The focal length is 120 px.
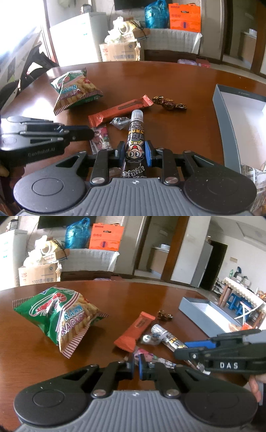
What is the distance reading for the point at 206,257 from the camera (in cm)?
275.4

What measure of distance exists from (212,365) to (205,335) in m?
0.20

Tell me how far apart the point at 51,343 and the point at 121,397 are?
0.547 feet

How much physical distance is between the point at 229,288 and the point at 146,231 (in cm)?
278.9

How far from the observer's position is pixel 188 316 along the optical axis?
0.35m

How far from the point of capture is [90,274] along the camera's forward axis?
5.078 ft

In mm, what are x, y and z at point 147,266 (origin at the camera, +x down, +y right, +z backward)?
(-1888, 398, -3492)

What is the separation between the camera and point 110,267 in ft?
5.23

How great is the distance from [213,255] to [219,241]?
713 millimetres

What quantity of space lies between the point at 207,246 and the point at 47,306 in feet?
13.07

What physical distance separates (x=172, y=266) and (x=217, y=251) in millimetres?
2771

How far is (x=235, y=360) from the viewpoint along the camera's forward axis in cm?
9.2

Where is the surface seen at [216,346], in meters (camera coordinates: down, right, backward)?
(0.035, 0.142, -0.178)

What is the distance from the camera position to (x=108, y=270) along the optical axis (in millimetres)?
1620

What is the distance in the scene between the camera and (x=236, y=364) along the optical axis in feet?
0.30

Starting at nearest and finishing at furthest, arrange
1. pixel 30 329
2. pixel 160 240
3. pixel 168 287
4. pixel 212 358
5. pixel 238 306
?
pixel 212 358, pixel 30 329, pixel 168 287, pixel 238 306, pixel 160 240

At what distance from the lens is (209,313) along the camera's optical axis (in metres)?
0.41

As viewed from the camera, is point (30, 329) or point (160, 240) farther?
point (160, 240)

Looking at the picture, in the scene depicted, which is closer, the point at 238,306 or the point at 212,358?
the point at 212,358

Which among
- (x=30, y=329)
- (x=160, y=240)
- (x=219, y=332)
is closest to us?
(x=30, y=329)

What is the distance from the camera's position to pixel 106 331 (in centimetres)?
21.9

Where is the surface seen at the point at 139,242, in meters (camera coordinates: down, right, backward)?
(-1.538, 0.069, -1.868)

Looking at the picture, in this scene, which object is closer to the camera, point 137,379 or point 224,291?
point 137,379
